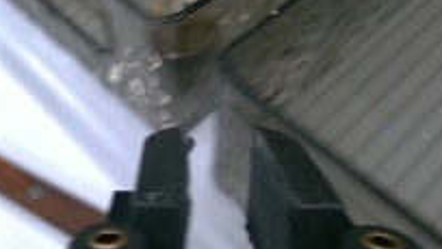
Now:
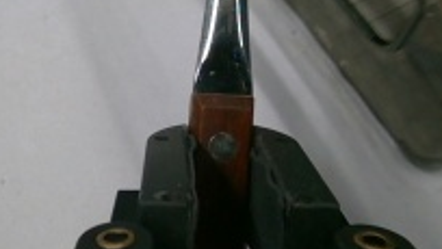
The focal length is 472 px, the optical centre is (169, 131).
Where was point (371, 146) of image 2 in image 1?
[134, 130]
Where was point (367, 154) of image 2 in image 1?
[131, 137]
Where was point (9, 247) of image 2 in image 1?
out of view
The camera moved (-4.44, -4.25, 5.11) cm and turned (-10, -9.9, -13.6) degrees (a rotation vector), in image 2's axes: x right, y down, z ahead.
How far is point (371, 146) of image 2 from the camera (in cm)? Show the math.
Same point in image 1: (134, 130)
Lens distortion: small
Corrected for the turn = (134, 130) rotated by (10, 9.9, 13.6) degrees = (226, 49)
Disparity in x = 226 - 371 = -145 px
Pixels from centre = 226 - 169 = 57 px
Depth = (focal length × move right - pixels from centre × move ahead) / disparity = (472 × (-4.44) - 57 × 5.11) / (-145) = (-2095.68 - 291.27) / (-145) = -2386.95 / (-145) = 16.5 cm
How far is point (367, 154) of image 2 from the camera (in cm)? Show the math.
Same point in image 1: (131, 137)
Lens distortion: small
Corrected for the turn = (131, 137) rotated by (10, 9.9, 13.6) degrees = (222, 55)
Disparity in x = 222 - 367 = -145 px
Pixels from centre = 222 - 169 = 53 px
Depth = (focal length × move right - pixels from centre × move ahead) / disparity = (472 × (-4.44) - 53 × 5.11) / (-145) = (-2095.68 - 270.83) / (-145) = -2366.51 / (-145) = 16.3 cm
